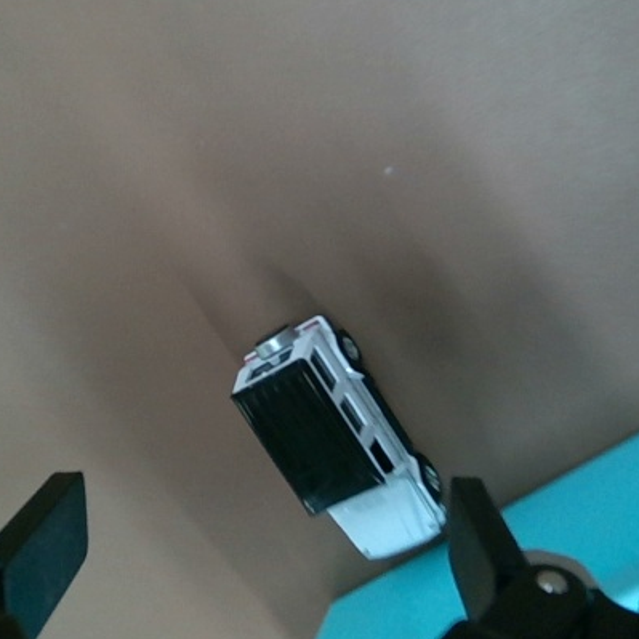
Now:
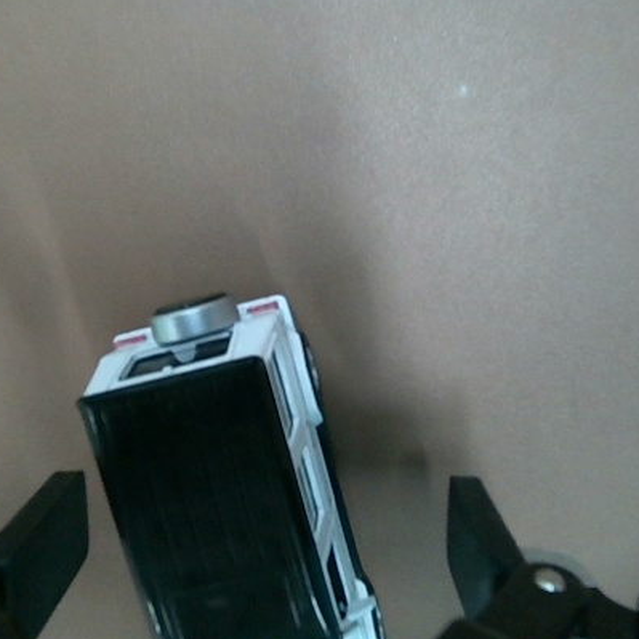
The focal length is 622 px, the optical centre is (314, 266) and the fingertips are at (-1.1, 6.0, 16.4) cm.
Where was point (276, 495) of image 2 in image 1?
[331, 422]
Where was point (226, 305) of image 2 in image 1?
[288, 331]
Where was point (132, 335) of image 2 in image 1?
[255, 352]
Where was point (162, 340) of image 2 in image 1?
[262, 357]
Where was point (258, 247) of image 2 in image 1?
[305, 288]
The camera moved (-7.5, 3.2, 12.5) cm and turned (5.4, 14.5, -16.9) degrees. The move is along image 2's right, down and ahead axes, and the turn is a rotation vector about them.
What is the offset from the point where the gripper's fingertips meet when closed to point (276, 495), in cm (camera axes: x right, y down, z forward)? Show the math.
In image 1: (331, 422)
Lens distortion: small
With the camera's turn undone = (331, 422) rotated by (-5.4, -14.5, 16.9) degrees = (113, 466)
Parallax in x = 113 - 276 = -163 px
Pixels from centre = 113 - 314 = -201 px
Depth = (focal length * move right - pixels from centre * move ahead) / parallax = (622 * (-7.5) - (-201) * 12.5) / (-163) = (-4665 - (-2512.5)) / (-163) = -2152.5 / (-163) = 13.2 cm
Right of the camera = (x - centre x) * depth / focal length = (276 - 314) * 13.2 / 622 = -0.8 cm
Down from the camera = (y - centre y) * depth / focal length = (495 - 266) * 13.2 / 622 = 4.9 cm
Offset = (right, down, depth) - fingertips = (-0.8, 4.9, 13.2) - (-1.1, 6.0, 16.4) = (0.3, -1.1, -3.2) cm
Would closing now pinch that exact spot? maybe
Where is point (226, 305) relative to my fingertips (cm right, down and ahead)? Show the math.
In image 1: (288, 331)
Lens distortion: small
With the camera's turn undone = (288, 331) rotated by (-5.4, -14.5, 16.9) degrees = (97, 360)
Parallax in x = 97 - 226 = -129 px
Pixels from centre = 97 - 314 = -217 px
Depth = (focal length * move right - pixels from centre * move ahead) / parallax = (622 * (-7.5) - (-217) * 12.5) / (-129) = (-4665 - (-2712.5)) / (-129) = -1952.5 / (-129) = 15.1 cm
Right of the camera = (x - centre x) * depth / focal length = (226 - 314) * 15.1 / 622 = -2.1 cm
Down from the camera = (y - centre y) * depth / focal length = (305 - 266) * 15.1 / 622 = 0.9 cm
Offset = (right, down, depth) - fingertips = (-2.1, 0.9, 15.1) - (-1.1, 6.0, 16.4) = (-1.0, -5.1, -1.3) cm
Would closing now pinch that exact spot? no
